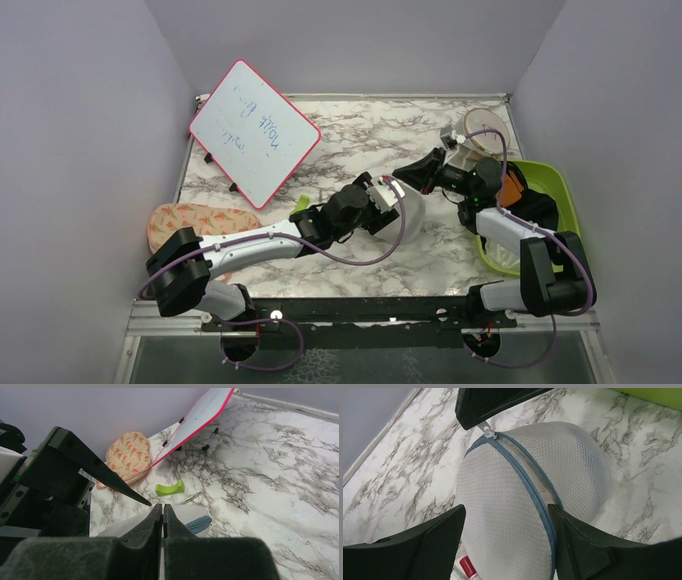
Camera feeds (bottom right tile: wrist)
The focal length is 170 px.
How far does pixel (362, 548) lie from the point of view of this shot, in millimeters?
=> I'd estimate 48 millimeters.
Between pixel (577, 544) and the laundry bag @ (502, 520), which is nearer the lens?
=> Pixel (577, 544) is the nearer one.
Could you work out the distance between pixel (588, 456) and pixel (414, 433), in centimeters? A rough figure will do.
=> 46 centimeters
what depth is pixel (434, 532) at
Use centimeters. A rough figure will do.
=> Estimated at 9 centimeters.
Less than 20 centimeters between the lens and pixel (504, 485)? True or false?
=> true
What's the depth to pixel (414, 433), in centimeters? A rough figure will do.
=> Approximately 46 centimeters.
